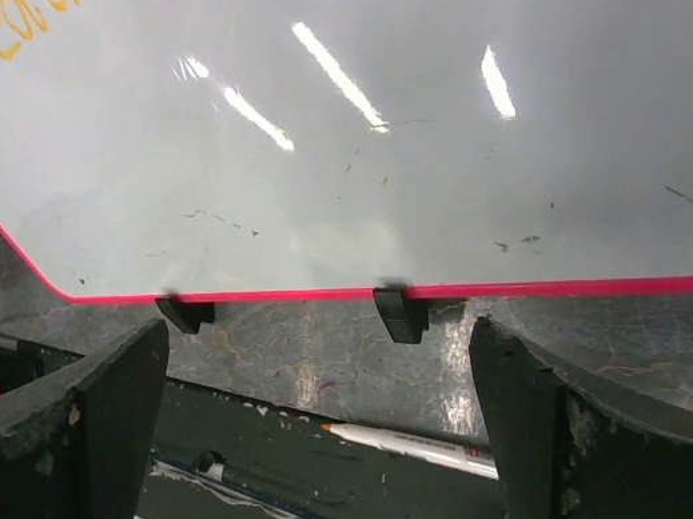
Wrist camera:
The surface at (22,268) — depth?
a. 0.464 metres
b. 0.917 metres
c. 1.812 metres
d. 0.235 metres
a. 0.464 metres
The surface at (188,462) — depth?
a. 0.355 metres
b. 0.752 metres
a. 0.355 metres
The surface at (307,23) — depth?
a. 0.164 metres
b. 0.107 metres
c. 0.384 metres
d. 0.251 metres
a. 0.164 metres
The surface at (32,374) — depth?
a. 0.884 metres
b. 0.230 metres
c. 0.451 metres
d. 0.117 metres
c. 0.451 metres
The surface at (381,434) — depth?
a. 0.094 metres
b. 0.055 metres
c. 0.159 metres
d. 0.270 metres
d. 0.270 metres
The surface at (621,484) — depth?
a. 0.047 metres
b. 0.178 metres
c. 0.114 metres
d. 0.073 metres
d. 0.073 metres
